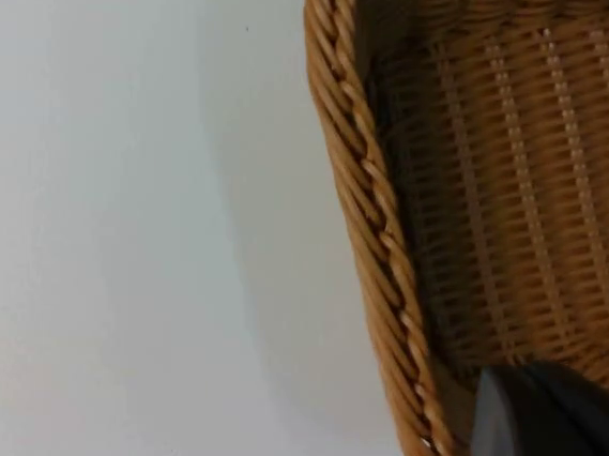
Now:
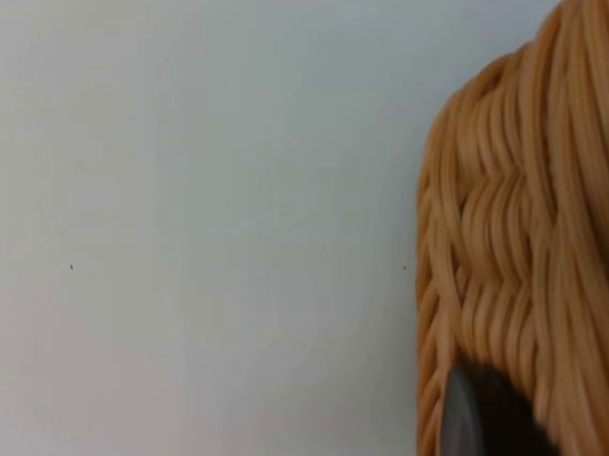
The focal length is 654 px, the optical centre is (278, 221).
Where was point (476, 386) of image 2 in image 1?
on the gripper
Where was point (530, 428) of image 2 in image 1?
on the gripper
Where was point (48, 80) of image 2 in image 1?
out of view
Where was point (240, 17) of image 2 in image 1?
out of view
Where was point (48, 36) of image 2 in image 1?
out of view
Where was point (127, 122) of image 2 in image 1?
out of view
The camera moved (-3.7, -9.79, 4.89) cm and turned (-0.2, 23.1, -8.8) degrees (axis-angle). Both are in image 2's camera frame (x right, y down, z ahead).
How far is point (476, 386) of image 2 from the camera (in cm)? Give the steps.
In image 1: it moves with the camera, so can't triangulate
Depth by eye ≈ 10.8 cm
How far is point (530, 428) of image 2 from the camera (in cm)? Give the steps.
In image 1: it moves with the camera, so can't triangulate
Depth by eye ≈ 9.8 cm
